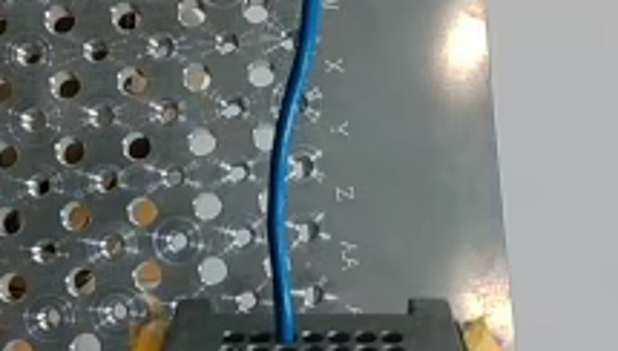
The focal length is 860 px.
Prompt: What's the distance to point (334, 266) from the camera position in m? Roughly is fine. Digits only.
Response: 0.27

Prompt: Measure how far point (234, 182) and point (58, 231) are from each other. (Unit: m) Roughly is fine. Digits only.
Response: 0.06

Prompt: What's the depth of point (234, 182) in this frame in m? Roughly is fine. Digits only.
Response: 0.27

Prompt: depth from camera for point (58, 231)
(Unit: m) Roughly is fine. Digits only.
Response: 0.26

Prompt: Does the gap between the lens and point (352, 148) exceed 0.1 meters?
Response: Yes.

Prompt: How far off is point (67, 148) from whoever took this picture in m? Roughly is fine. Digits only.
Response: 0.27

